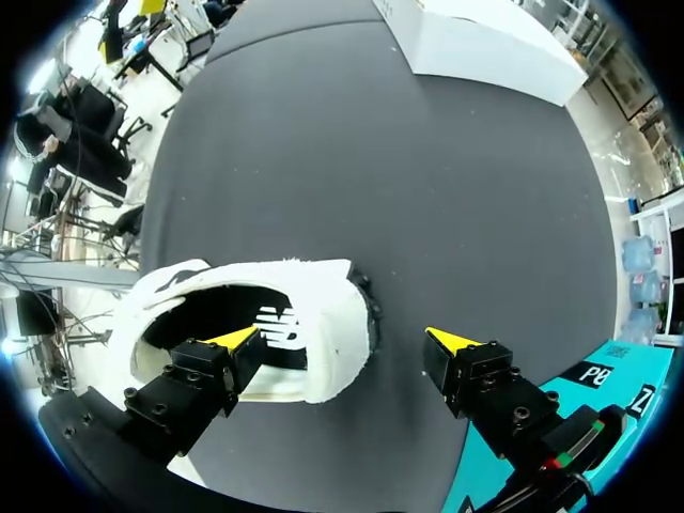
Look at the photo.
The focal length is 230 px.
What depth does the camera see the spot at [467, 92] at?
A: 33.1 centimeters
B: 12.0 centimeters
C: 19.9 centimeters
C
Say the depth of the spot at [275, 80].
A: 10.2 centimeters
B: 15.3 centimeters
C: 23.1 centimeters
C
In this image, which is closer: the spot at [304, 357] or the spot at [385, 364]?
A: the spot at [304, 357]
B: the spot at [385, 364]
A
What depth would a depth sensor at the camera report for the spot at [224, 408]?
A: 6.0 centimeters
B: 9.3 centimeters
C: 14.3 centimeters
A
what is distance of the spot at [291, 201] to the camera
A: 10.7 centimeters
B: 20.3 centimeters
B
